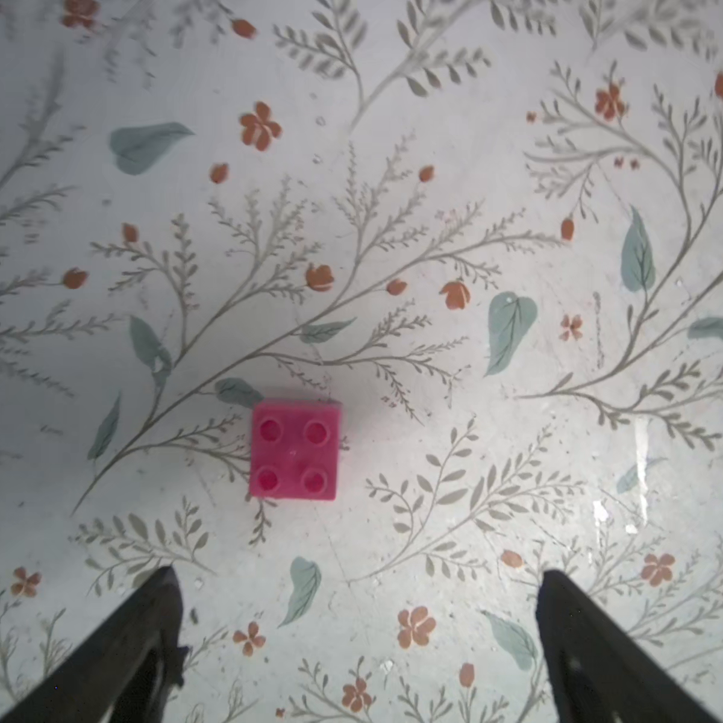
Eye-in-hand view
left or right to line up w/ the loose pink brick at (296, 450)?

left

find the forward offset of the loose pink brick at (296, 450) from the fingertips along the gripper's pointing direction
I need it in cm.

5.4

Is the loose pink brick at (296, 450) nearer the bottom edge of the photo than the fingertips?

no

